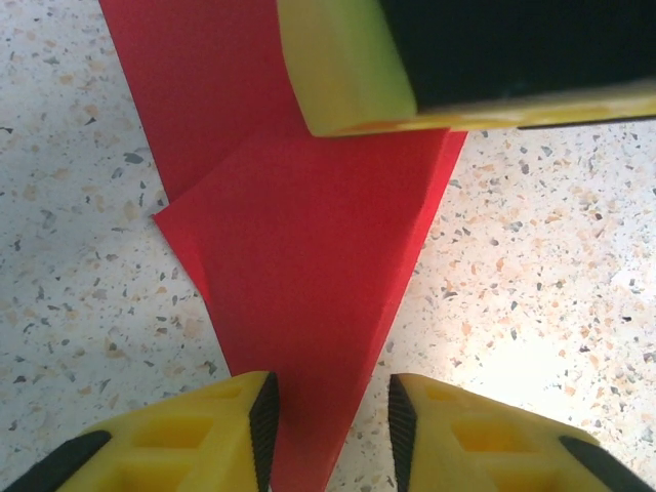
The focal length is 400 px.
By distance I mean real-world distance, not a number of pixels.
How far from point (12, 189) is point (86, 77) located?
37 mm

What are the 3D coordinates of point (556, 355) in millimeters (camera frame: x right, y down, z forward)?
(66, 32, 115)

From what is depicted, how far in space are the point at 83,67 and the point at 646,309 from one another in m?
0.18

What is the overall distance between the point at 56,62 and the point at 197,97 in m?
0.04

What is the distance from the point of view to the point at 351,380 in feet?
0.35

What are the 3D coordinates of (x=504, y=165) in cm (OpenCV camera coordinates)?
(5.4, -2.4, 12.1)

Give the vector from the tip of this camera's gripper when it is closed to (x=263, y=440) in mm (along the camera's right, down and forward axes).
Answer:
(-14, 4, -16)

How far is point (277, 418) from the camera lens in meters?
0.09

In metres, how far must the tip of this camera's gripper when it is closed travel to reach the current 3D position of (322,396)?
0.01

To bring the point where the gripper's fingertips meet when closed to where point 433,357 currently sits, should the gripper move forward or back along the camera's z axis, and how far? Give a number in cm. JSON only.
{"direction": "forward", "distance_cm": 1.8}

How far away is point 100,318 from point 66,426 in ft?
0.09

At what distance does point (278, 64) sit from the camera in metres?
0.12

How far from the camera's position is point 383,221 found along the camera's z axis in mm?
113

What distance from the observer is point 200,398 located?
74 mm

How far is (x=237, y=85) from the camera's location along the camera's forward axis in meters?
0.12

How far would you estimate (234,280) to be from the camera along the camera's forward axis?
0.11 meters

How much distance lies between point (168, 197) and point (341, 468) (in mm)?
87

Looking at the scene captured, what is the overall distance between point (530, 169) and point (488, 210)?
2.0 centimetres

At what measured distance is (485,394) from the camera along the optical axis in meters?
0.11

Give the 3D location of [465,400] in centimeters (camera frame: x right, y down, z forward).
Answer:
(2.6, 2.9, 7.4)

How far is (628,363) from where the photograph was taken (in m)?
0.12

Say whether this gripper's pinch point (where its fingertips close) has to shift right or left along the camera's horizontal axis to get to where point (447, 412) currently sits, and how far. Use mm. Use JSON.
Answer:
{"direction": "right", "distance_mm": 20}
